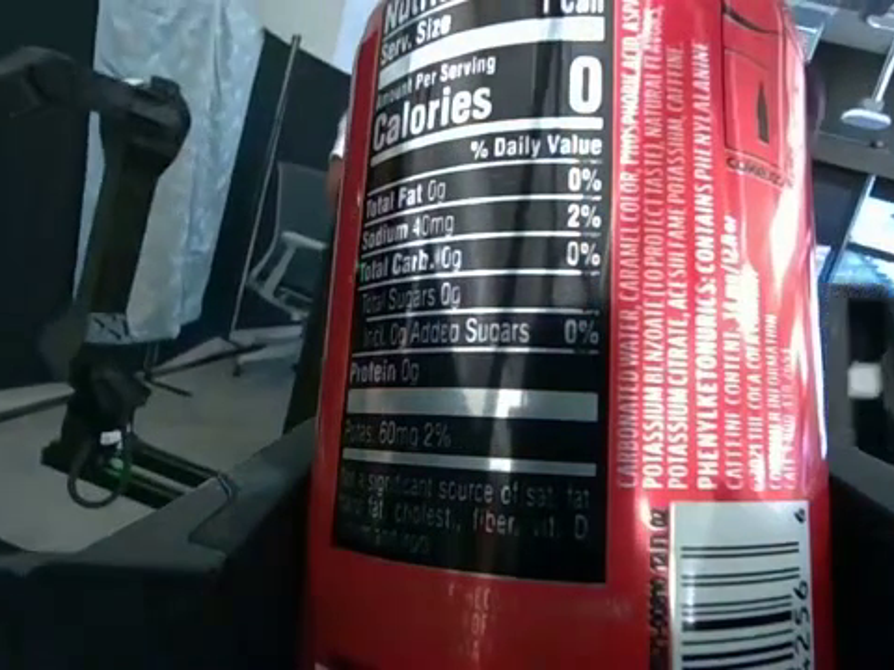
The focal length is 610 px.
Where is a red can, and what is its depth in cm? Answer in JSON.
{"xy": [568, 503], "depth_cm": 6.1}
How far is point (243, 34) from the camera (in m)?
2.57
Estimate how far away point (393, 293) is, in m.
0.07
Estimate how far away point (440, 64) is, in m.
0.07
